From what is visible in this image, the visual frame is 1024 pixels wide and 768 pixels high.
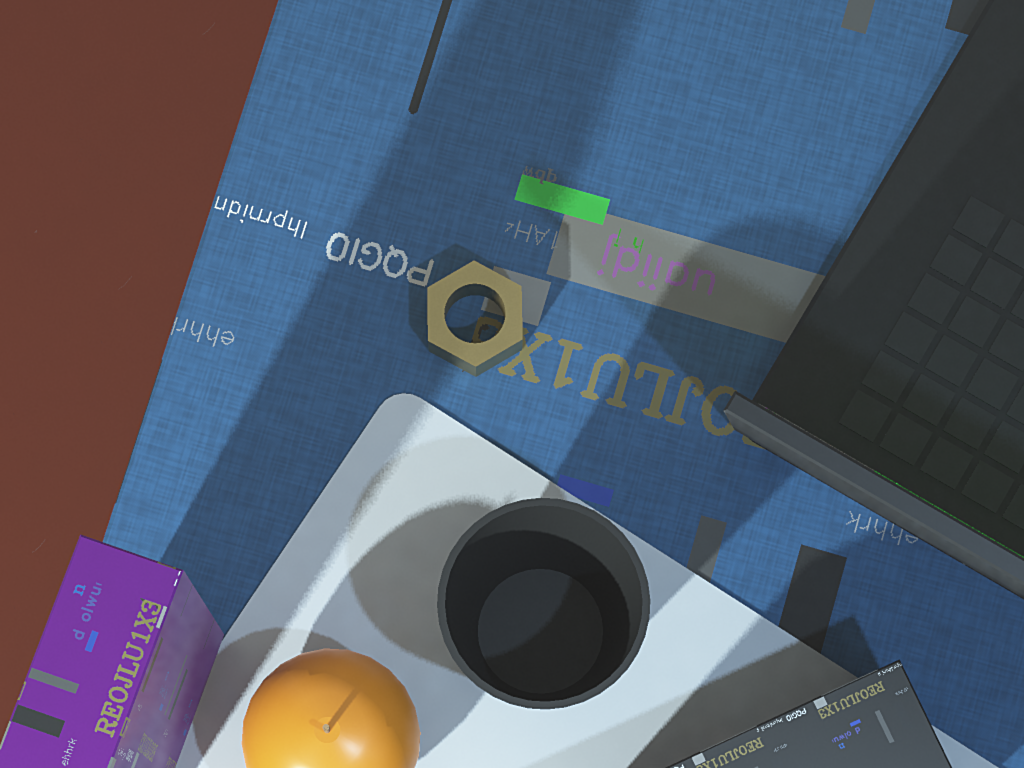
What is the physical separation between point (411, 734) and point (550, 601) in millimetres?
90

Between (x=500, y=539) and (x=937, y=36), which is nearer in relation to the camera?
(x=500, y=539)

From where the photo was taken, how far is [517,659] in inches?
50.38

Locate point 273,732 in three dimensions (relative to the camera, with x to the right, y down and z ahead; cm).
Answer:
(-9.1, 13.3, 121.8)

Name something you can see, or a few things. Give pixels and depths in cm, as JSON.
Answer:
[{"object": "nut", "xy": [459, 289], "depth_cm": 129.9}]

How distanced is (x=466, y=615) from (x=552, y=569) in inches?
1.99

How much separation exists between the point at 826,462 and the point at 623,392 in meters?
0.229

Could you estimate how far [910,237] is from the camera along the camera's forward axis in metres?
1.310

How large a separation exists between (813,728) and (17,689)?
971 mm

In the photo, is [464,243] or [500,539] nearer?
[500,539]

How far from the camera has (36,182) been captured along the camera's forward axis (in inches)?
84.05

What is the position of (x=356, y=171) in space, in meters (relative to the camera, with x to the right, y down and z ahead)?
(-0.065, -0.089, 1.327)

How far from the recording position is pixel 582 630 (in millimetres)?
1282

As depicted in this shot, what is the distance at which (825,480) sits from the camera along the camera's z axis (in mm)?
1250

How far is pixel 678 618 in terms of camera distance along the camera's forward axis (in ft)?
4.224

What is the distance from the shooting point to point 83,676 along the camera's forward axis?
1105 mm

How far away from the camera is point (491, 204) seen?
52.14 inches

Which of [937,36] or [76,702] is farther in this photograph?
[937,36]
